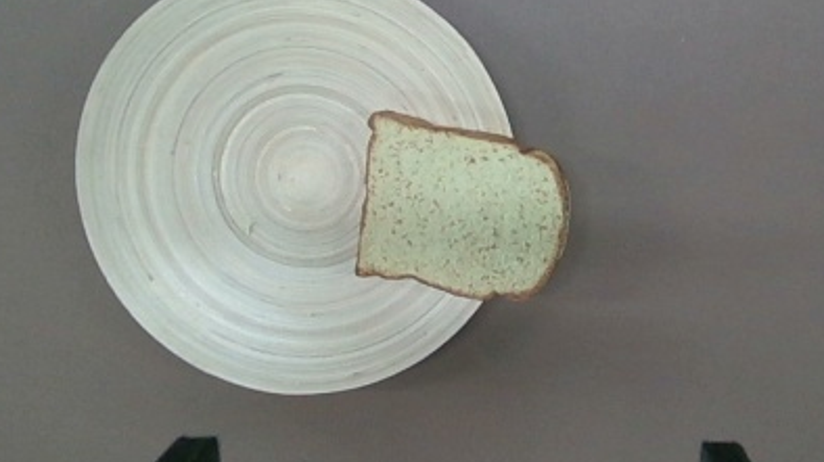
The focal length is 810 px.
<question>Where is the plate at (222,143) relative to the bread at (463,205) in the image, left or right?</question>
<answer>left</answer>
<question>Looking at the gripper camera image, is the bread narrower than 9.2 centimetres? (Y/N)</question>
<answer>N.</answer>
